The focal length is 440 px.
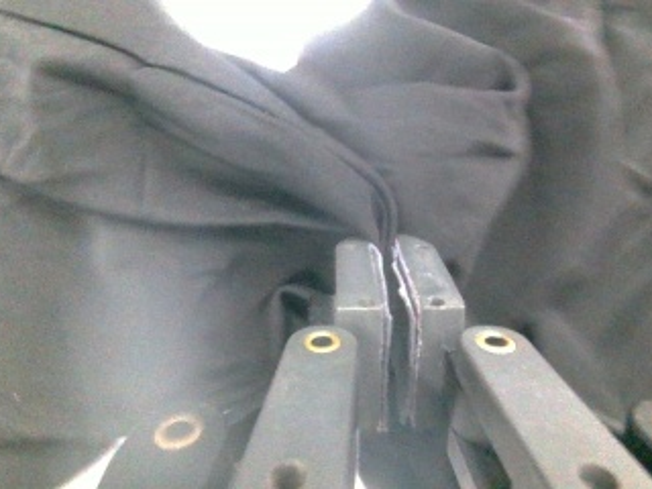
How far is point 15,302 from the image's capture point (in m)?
0.123

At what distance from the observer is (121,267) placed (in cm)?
12.2

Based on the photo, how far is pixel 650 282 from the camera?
145 mm

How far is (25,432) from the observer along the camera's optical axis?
0.109m

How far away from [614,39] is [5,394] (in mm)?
248

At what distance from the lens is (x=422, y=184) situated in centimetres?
14.4

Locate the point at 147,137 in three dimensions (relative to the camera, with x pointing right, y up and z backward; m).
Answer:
(-0.053, 0.032, -0.133)

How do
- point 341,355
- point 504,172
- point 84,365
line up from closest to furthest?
point 341,355, point 84,365, point 504,172

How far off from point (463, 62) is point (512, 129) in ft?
0.106

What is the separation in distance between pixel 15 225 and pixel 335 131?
100 millimetres

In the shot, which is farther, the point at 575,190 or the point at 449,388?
the point at 575,190

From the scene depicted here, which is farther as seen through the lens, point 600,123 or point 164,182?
point 600,123

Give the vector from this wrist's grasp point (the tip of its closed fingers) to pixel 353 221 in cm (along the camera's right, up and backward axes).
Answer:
(-0.5, 1.3, -1.1)

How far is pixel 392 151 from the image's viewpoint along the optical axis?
148 mm

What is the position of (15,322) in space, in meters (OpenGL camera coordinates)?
(-0.083, -0.021, -0.121)

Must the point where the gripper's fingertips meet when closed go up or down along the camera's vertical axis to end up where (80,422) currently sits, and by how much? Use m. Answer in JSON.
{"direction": "down", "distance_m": 0.037}

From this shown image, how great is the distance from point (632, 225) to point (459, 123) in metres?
0.074

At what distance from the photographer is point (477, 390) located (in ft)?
0.206

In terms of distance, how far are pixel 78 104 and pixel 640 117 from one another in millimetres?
201

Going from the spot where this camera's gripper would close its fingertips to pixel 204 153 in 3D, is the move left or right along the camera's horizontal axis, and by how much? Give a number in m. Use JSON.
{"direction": "left", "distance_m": 0.048}

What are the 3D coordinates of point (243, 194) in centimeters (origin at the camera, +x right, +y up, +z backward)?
(-2.4, 1.5, -13.3)

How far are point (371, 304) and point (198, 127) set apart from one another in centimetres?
7.9

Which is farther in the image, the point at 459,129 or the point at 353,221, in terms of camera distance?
the point at 459,129

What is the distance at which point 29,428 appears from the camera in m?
0.110

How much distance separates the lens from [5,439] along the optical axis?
109 millimetres

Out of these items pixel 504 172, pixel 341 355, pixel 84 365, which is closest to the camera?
pixel 341 355

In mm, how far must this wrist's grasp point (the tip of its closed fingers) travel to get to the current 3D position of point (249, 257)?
39
